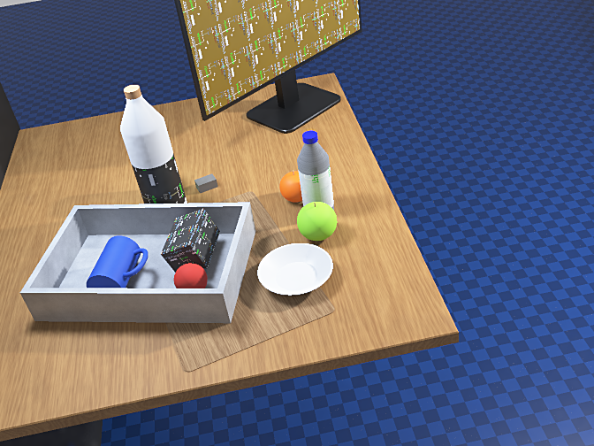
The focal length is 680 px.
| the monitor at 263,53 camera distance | 1.65 meters. |
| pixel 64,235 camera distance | 1.37 meters. |
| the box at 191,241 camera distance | 1.28 meters. |
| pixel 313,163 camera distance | 1.35 meters. |
